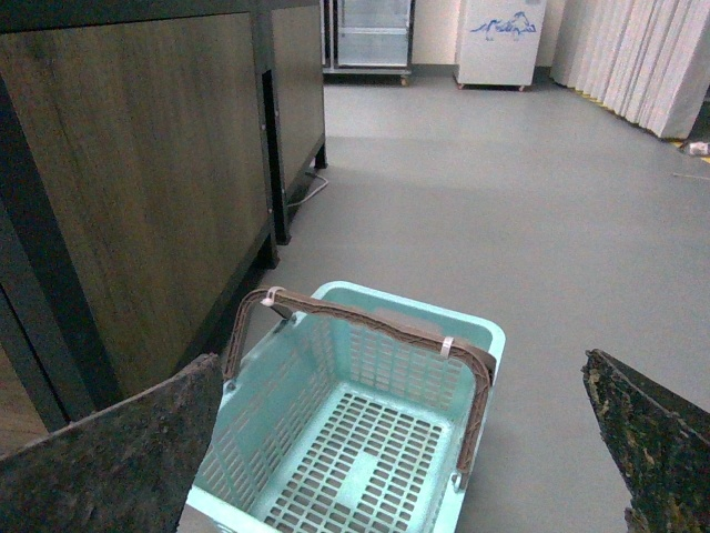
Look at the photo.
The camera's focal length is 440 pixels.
Operator: 45 centimeters — is the surface at (213, 132) closer than that to the camera? (Y/N)
Robot: N
Operator: Could you estimate how far the surface at (124, 197) is from the camera? Tell me briefly.
Robot: I'd say 49.6 centimeters.
Operator: Judging by depth only, is the surface at (622, 374) nearer to the viewer than the surface at (245, 389)? (Y/N)
Robot: Y
Operator: I'd like to know which is nearer the camera: the surface at (276, 385) or the surface at (109, 50). Tell me briefly.
Robot: Pretty sure it's the surface at (109, 50).
